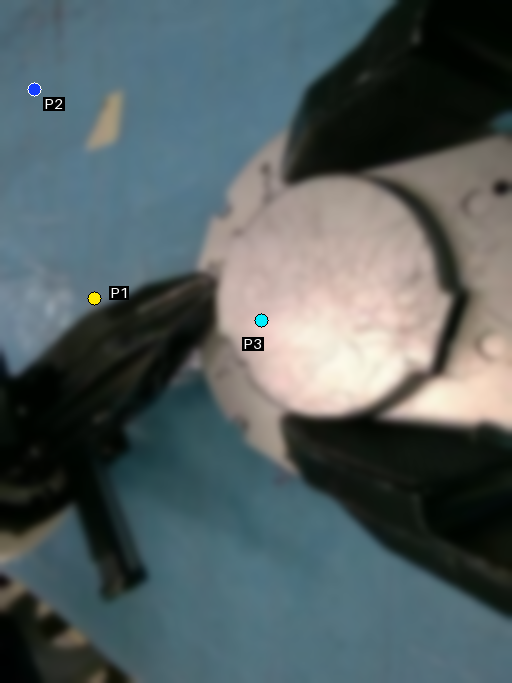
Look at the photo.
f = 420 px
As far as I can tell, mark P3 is 100 mm from the camera.
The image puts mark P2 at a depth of 253 mm.
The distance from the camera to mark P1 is 222 mm.
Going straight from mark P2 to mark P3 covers 256 mm.
